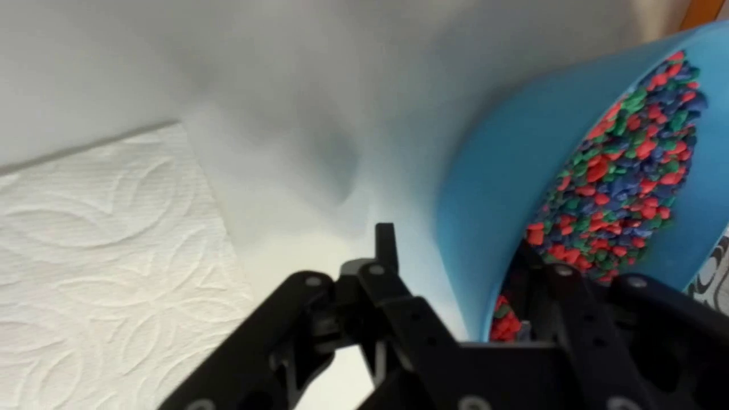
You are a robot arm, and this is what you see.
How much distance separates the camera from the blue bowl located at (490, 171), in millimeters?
It's roughly 157 millimeters from the lens.
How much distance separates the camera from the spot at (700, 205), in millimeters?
It's roughly 213 millimeters from the lens.
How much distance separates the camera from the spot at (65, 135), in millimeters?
It's roughly 113 millimeters from the lens.
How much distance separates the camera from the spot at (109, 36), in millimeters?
It's roughly 108 millimeters from the lens.
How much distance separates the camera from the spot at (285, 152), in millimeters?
It's roughly 147 millimeters from the lens.
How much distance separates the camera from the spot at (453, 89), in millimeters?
It's roughly 172 millimeters from the lens.
